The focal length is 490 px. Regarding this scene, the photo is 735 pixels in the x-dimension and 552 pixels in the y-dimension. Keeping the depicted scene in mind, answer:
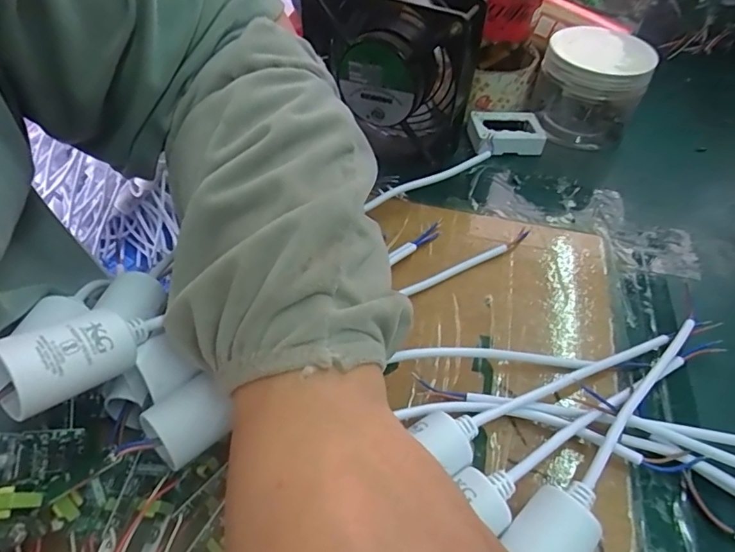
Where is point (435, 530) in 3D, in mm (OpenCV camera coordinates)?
(20, 75, 145)

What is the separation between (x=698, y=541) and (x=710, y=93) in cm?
44.7

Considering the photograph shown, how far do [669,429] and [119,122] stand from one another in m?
0.309

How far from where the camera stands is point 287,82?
236 millimetres

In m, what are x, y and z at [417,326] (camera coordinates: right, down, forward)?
(0.029, 0.029, 0.284)

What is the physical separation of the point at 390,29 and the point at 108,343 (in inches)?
10.39

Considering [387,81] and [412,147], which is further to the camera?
[412,147]

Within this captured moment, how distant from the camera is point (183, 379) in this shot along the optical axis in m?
0.212

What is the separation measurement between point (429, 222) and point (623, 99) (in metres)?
0.192

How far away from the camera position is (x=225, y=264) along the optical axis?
18.5cm

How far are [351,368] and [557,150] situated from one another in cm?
31.9

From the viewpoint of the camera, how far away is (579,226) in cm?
34.8

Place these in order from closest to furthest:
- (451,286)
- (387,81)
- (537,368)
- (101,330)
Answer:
(101,330), (537,368), (451,286), (387,81)

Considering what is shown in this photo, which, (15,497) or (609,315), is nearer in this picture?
(15,497)

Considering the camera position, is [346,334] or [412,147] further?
[412,147]

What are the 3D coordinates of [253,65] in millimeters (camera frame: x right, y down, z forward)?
(-55, -101, 235)

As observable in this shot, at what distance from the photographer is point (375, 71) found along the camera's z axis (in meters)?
0.341

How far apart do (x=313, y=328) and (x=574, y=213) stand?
0.256 meters

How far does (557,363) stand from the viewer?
10.53 inches

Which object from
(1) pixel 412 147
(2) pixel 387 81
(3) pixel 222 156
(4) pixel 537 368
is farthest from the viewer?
(1) pixel 412 147

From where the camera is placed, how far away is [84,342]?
183mm

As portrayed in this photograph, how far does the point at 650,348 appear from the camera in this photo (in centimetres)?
27.5

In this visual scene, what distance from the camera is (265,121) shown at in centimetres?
21.9
